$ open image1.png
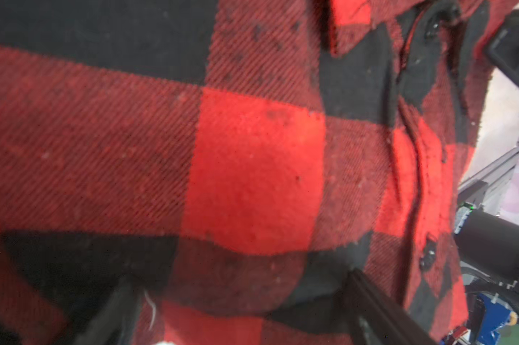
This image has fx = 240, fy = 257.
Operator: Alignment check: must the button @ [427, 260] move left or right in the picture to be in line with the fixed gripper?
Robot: left
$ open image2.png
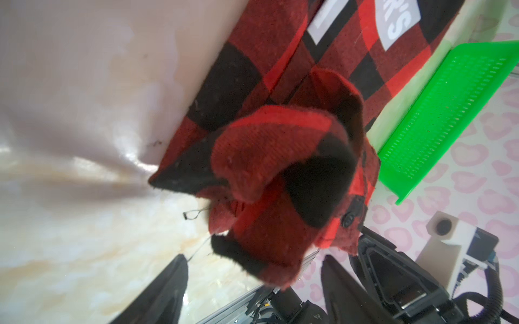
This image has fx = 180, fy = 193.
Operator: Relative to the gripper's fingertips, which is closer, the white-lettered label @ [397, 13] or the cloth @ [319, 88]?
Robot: cloth
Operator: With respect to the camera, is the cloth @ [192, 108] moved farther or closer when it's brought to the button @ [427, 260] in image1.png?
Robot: farther
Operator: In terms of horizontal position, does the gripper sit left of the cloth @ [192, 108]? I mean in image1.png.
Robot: No.
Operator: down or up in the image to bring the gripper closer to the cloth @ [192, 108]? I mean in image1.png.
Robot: up
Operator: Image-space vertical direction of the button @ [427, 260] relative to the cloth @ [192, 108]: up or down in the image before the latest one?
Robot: down
